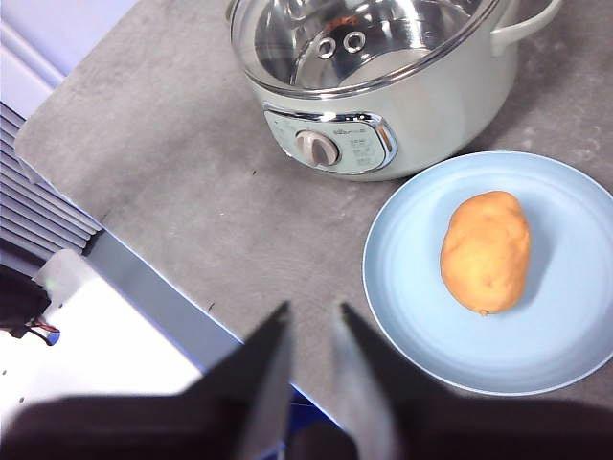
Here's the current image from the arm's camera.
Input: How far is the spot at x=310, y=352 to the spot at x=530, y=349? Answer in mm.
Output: 173
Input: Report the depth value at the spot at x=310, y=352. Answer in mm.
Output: 379
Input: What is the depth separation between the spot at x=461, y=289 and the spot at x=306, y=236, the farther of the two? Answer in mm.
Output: 121
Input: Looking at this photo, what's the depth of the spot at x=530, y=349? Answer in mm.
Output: 315
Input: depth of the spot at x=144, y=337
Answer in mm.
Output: 454
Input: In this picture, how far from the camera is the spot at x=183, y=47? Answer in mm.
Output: 661
